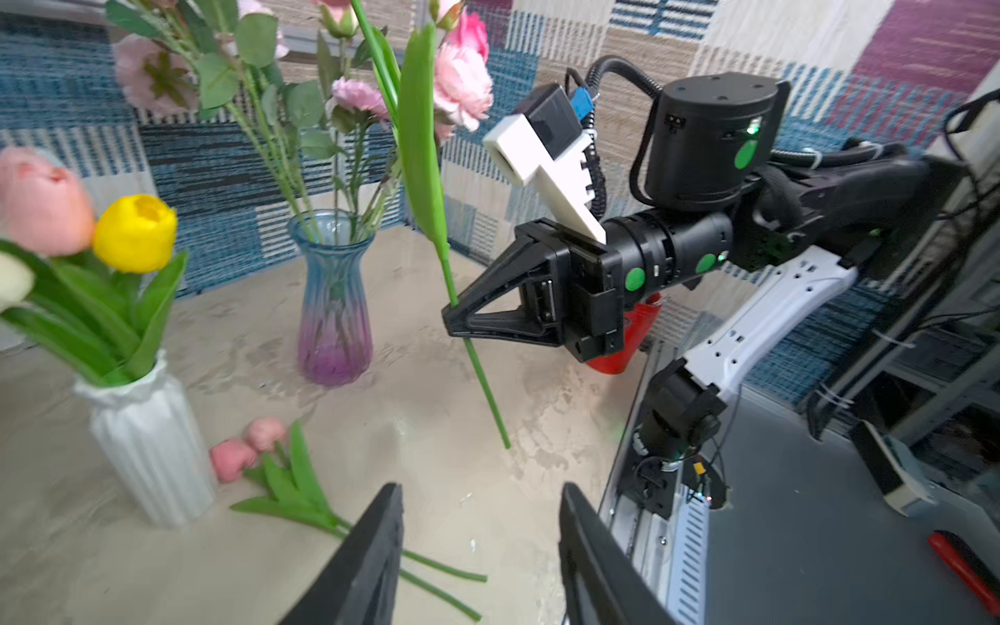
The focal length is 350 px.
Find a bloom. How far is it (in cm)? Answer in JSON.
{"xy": [463, 83], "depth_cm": 32.2}
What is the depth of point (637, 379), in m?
0.666
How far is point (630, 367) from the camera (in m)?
0.690
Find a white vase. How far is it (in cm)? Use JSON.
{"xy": [144, 428], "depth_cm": 27.4}
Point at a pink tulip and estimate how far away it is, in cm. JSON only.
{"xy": [234, 457], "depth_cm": 37.6}
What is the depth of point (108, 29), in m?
0.430
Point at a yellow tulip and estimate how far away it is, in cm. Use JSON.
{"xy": [137, 226], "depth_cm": 18.9}
